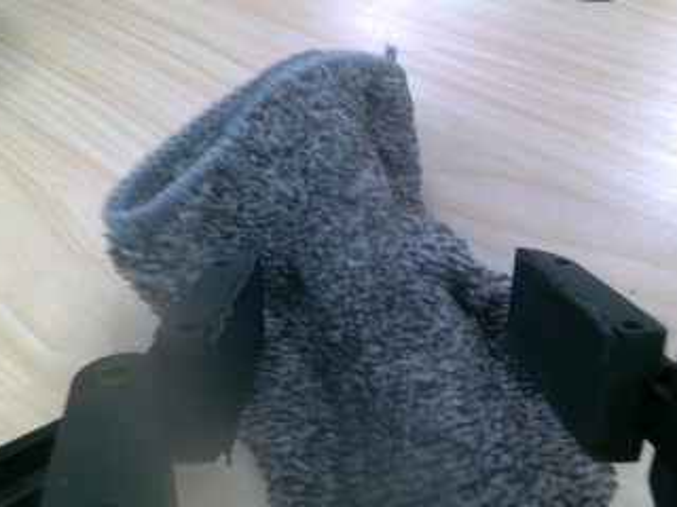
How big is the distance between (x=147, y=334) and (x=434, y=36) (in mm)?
178

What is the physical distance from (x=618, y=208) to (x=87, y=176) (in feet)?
0.66

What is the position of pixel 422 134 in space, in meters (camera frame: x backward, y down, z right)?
(-0.183, -0.048, 0.033)

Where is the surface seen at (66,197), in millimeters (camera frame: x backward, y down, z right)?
(-181, -22, -106)

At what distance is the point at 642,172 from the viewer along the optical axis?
166 mm

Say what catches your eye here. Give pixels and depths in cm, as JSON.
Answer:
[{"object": "grey knitted sock", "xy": [322, 159], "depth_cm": 10.8}]

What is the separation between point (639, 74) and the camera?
19.1 centimetres

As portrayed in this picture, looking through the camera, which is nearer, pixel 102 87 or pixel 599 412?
pixel 599 412

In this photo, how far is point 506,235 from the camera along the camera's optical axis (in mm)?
157

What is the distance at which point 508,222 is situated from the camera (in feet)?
0.52

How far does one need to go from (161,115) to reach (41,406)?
124mm

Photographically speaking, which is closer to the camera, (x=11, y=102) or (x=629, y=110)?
(x=629, y=110)

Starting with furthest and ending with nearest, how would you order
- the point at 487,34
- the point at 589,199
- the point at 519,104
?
the point at 487,34
the point at 519,104
the point at 589,199

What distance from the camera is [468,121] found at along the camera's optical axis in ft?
0.60

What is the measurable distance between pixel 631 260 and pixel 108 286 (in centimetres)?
17.6

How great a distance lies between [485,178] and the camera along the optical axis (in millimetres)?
170

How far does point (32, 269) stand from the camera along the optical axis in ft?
0.54

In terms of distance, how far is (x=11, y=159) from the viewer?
19.4 cm
